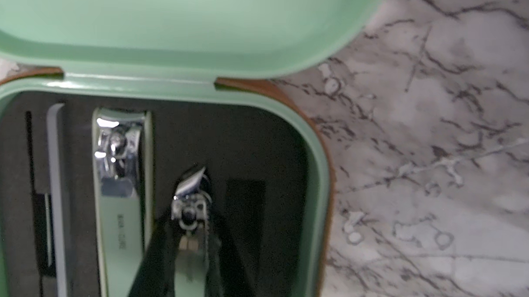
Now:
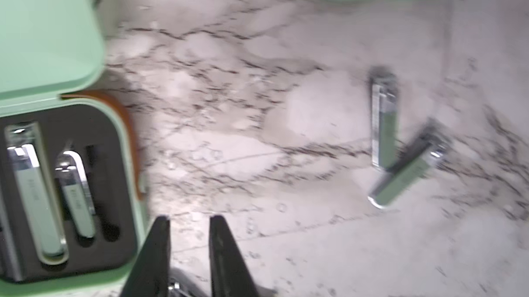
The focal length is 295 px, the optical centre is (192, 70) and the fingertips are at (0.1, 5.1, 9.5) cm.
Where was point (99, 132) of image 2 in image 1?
[267, 162]
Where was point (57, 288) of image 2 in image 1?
out of view
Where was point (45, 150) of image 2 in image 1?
[153, 167]
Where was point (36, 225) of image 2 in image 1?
[112, 285]
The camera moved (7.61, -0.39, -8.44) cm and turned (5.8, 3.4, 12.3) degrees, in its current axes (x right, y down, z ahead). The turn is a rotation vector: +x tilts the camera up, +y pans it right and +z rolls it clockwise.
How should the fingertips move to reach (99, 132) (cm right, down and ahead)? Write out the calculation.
In image 1: (267, 162)
Lens distortion: small
With the camera's turn undone = (267, 162) rotated by (-5.8, -3.4, -12.3) degrees = (272, 177)
Shift in x = 272 − 99 = 173 px
Pixels from centre = 272 − 192 = 80 px
Depth = (focal length × move right − pixels from centre × move ahead) ÷ shift = (295 × 7.61 − 80 × (-8.44)) ÷ 173 = (2244.95 − (-675.2)) ÷ 173 = 2920.15 ÷ 173 = 16.9 cm
Right of the camera ≈ -5.3 cm
Down from the camera ≈ 3.4 cm
From the fingertips = (right, down, depth) − fingertips = (-5.3, 3.4, 16.9) − (0.1, 5.1, 9.5) = (-5.4, -1.7, 7.4) cm
Between the fingers? no
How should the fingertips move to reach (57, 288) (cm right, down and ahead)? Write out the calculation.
In image 1: out of view, so can't triangulate
Depth by eye ≈ 17.8 cm
Right of the camera ≈ -8.2 cm
Down from the camera ≈ 12.4 cm
From the fingertips = (right, down, depth) − fingertips = (-8.2, 12.4, 17.8) − (0.1, 5.1, 9.5) = (-8.3, 7.3, 8.3) cm
Between the fingers? no
